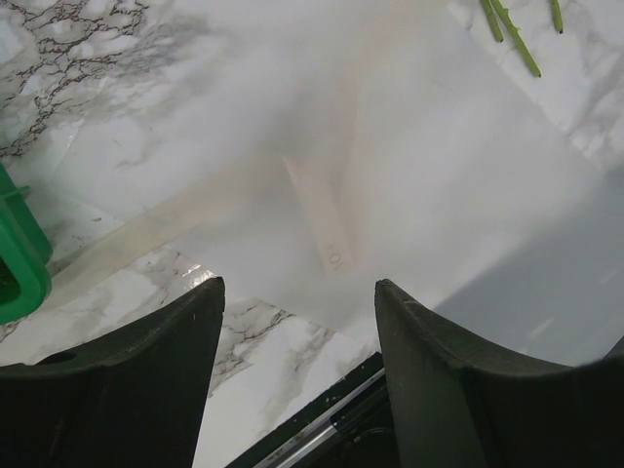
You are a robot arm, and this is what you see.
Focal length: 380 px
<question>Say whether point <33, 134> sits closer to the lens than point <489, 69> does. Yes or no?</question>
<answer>yes</answer>
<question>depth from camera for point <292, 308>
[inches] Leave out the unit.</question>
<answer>12.6</answer>
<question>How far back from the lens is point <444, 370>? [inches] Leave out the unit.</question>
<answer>2.8</answer>
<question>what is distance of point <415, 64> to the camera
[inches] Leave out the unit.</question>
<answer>11.2</answer>
